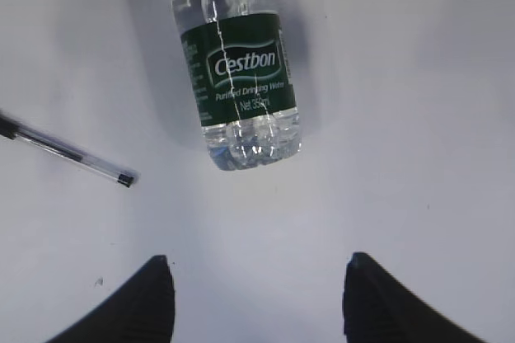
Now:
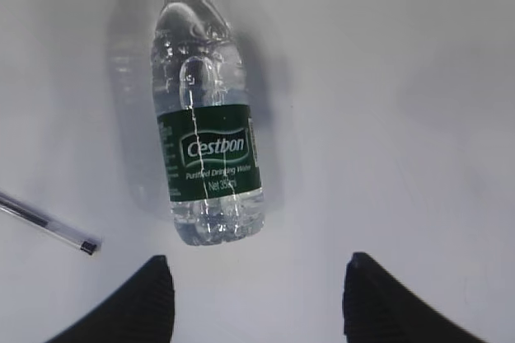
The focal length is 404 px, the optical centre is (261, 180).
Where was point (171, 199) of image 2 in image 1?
[202, 124]
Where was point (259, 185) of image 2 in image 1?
[294, 104]
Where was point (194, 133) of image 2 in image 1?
[220, 48]
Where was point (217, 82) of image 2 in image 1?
out of view
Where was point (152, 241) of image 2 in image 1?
[187, 171]
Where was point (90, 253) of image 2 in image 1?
[127, 185]
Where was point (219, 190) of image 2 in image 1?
[252, 109]
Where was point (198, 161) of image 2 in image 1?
[228, 79]
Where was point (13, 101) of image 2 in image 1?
[32, 31]
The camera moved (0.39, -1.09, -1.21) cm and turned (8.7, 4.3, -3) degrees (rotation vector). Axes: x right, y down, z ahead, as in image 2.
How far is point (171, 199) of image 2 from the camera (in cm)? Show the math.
In image 1: (202, 124)
Lens distortion: small
Corrected for the turn = (202, 124) rotated by (-8.7, -4.3, 3) degrees = (173, 182)
Shift in y = 182 - 199 = -17 px
Pixels from centre = 182 - 180 = 2 px
Depth = (focal length * move down - pixels from centre * move ahead) / shift = (404 * (-1.09) - 2 * (-1.21)) / (-17) = (-440.36 - (-2.42)) / (-17) = -437.94 / (-17) = 25.8 cm
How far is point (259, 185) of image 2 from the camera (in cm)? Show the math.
In image 1: (294, 104)
Lens distortion: small
Corrected for the turn = (294, 104) rotated by (-8.7, -4.3, 3) degrees = (266, 167)
Shift in y = 167 - 185 = -18 px
Pixels from centre = 167 - 180 = -13 px
Depth = (focal length * move down - pixels from centre * move ahead) / shift = (404 * (-1.09) - (-13) * (-1.21)) / (-18) = (-440.36 - 15.73) / (-18) = -456.09 / (-18) = 25.3 cm
